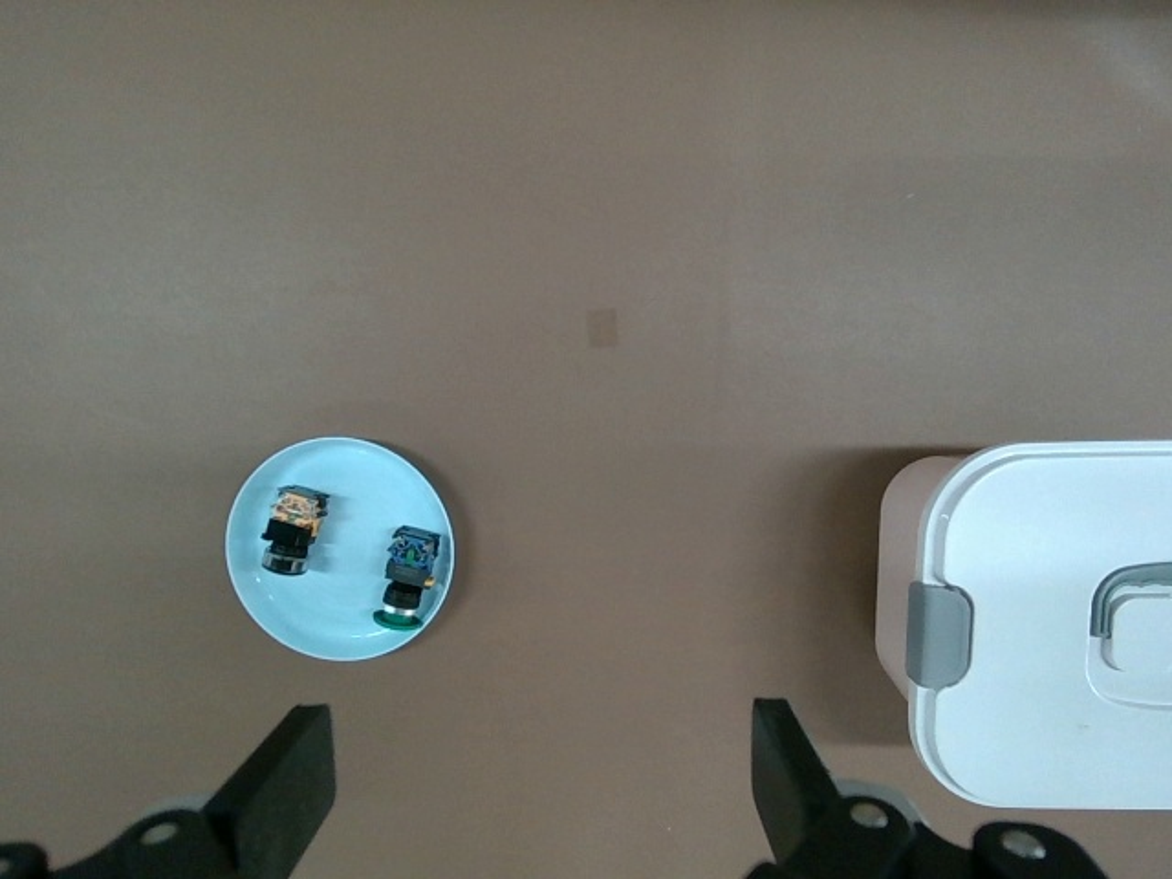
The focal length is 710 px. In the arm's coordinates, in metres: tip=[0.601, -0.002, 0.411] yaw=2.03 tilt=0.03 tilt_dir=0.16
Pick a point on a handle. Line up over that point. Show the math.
Handle: pixel (1103, 601)
Spot straight below the gripper: (584, 464)
Error right in the image ≈ 0.321 m
Error up in the image ≈ -0.070 m
Image right, in the arm's axes = (cos(yaw), sin(yaw)) = (cos(2.03), sin(2.03)) = (-0.443, 0.896)
Image up, in the arm's axes = (-sin(yaw), cos(yaw)) = (-0.896, -0.443)
Move = error right × image right + error up × image up = 0.321 × (-0.443, 0.896) + (-0.070) × (-0.896, -0.443) = (-0.079, 0.319) m
New position = tip + move = (0.601, -0.002) + (-0.079, 0.319) = (0.522, 0.317) m
Length of the move = √((-0.079)² + 0.319²) = 0.329 m
Already lined up (within 0.02 m)? 0.329 ≥ 0.02, so no
